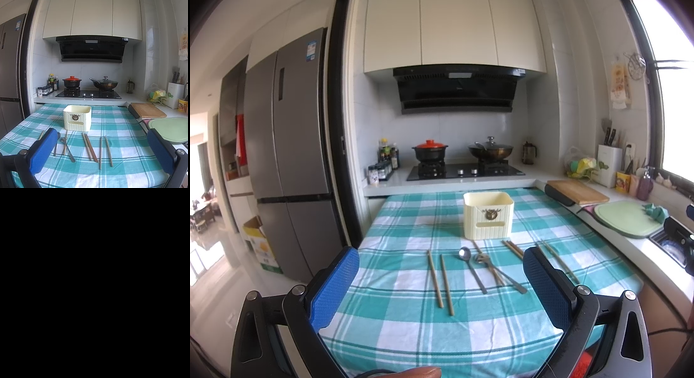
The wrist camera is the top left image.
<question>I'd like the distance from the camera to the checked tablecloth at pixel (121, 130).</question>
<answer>64.6 centimeters.</answer>
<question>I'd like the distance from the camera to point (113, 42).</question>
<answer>124.1 centimeters.</answer>
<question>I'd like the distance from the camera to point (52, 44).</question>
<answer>149.2 centimeters.</answer>
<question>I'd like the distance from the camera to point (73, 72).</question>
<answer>161.5 centimeters.</answer>
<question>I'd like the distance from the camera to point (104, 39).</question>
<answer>116.4 centimeters.</answer>
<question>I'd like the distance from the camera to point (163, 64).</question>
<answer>99.9 centimeters.</answer>
